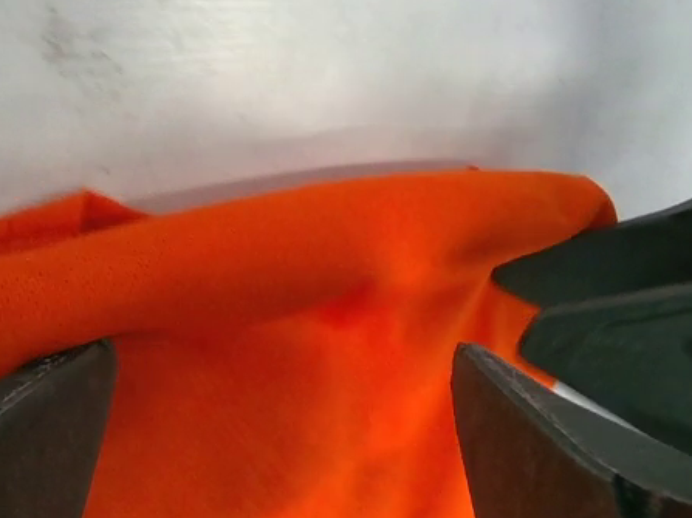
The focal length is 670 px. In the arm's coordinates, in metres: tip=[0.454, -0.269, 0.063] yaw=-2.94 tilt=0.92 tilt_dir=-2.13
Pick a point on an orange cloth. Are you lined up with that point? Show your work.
Orange cloth: pixel (284, 305)
Where the gripper would land if it went straight down: (214, 326)
Error right in the picture ~ 0.019 m
Error up in the picture ~ 0.002 m
Picture right, in the arm's axes = (cos(yaw), sin(yaw)) = (cos(-2.94), sin(-2.94)) = (-0.980, -0.200)
Picture up, in the arm's axes = (-sin(yaw), cos(yaw)) = (0.200, -0.980)
Move = error right * picture right + error up * picture up = 0.019 * (-0.980, -0.200) + 0.002 * (0.200, -0.980) = (-0.018, -0.006) m
Target = tip + move = (0.454, -0.269) + (-0.018, -0.006) = (0.436, -0.275) m
Distance to move = sqrt((-0.018)**2 + (-0.006)**2) = 0.019 m
Lined up (within 0.02 m)? 0.019 < 0.02, so yes
